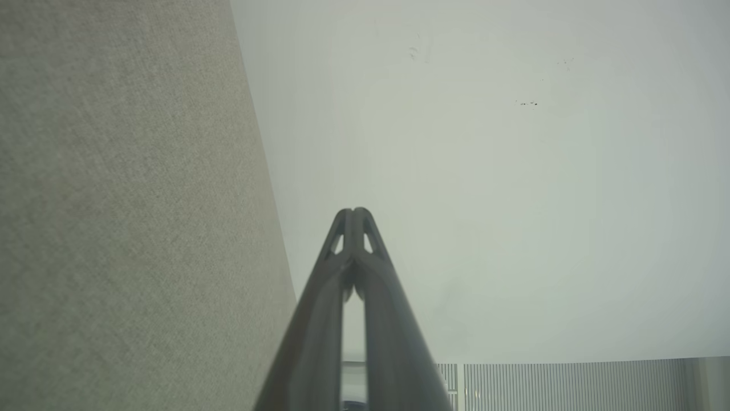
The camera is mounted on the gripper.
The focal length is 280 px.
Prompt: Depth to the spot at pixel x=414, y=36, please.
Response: Somewhere near 515mm.

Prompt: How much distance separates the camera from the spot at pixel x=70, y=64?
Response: Maybe 126mm.

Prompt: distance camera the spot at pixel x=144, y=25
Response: 171mm from the camera.

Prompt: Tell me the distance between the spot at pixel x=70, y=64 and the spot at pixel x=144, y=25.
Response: That's roughly 64mm.

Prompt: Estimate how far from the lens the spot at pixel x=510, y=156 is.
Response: That's 659mm.

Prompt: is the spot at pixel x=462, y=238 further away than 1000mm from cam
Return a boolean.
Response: false

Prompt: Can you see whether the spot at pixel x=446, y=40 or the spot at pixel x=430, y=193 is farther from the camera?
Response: The spot at pixel x=430, y=193 is more distant.

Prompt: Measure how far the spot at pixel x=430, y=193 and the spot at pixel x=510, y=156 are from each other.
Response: About 206mm apart.

